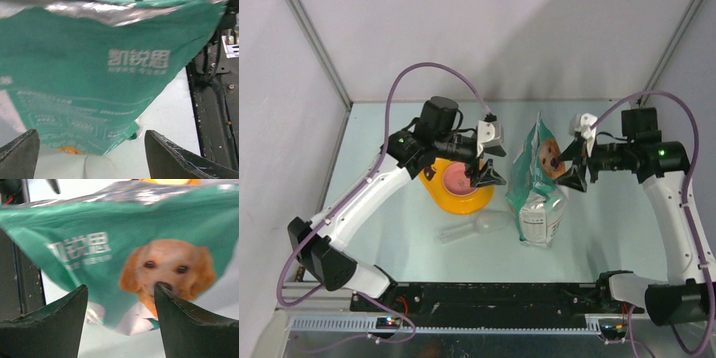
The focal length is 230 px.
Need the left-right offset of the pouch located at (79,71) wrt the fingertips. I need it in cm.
Left by 0.8 cm.
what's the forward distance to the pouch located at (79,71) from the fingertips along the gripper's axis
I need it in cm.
4.5 cm.
